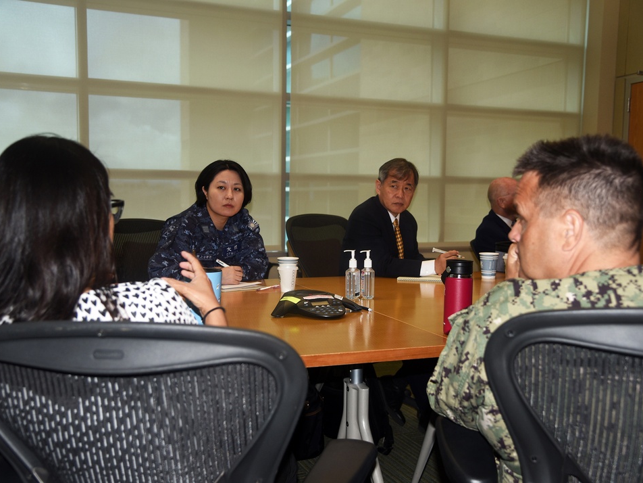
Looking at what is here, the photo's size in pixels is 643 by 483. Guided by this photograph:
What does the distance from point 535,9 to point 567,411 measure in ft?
20.1

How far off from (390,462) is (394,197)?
155cm

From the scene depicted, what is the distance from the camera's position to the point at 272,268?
17.5 feet

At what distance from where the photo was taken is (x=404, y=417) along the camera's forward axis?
309 centimetres

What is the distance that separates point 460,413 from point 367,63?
4.77 m

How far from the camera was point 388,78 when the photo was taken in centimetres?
552

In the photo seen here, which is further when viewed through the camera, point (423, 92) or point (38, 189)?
point (423, 92)

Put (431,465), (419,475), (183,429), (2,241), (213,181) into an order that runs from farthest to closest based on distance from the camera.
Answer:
(213,181) → (431,465) → (419,475) → (2,241) → (183,429)

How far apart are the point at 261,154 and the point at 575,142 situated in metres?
4.21

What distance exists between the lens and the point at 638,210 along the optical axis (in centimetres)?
108

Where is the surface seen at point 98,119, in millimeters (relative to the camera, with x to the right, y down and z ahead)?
(-1824, -996, 4665)

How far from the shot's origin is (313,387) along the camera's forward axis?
251cm

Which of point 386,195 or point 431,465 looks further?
point 386,195

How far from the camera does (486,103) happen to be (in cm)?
590

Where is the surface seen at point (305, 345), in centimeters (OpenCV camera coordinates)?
(-4, 28, 155)

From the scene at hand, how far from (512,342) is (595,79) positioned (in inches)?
247

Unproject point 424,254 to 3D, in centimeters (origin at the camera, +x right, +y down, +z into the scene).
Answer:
(103, 13, 571)

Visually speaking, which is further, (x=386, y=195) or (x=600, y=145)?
(x=386, y=195)

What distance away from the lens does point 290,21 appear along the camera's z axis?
5194mm

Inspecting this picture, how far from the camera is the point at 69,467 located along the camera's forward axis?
83cm

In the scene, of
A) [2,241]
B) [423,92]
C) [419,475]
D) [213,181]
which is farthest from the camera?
[423,92]

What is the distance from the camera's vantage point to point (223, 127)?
501 centimetres

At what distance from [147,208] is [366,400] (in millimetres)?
3331
